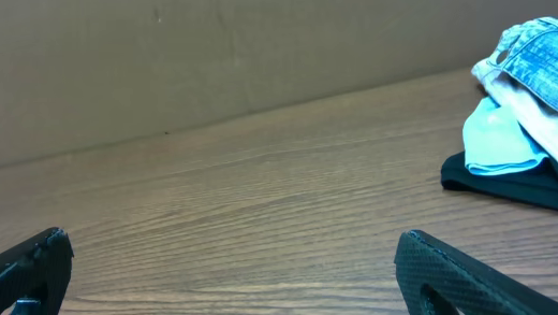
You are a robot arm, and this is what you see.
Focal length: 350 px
How far must I translate sideways so my jaws align with the bright blue garment at (501, 149) in cm?
Answer: Right by 24.8 cm
whats the distance gripper tips -> the denim at (540, 42)
Report lengths in cm.
Answer: Approx. 42.1 cm
Distance the end effector must still advance to come level with the bright blue garment at (501, 149) in cm?
Answer: Approx. 20.9 cm
